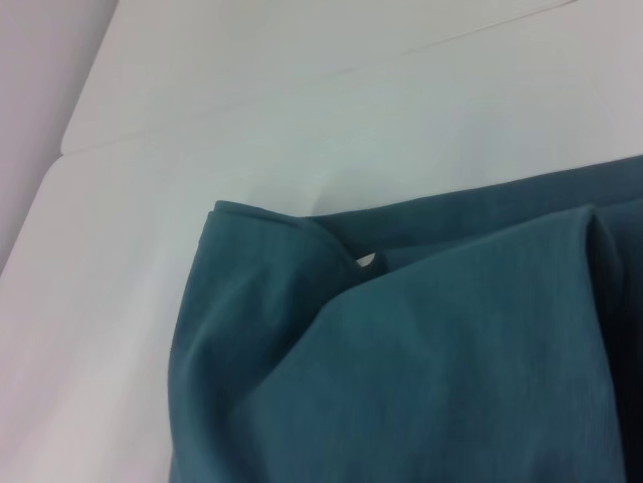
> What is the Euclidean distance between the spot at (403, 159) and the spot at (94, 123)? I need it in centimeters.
I'd say 42.6 cm.
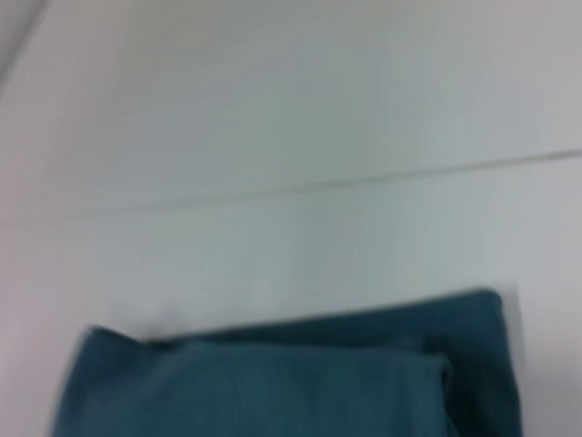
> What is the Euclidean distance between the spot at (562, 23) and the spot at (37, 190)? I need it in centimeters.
I'd say 49.8 cm.
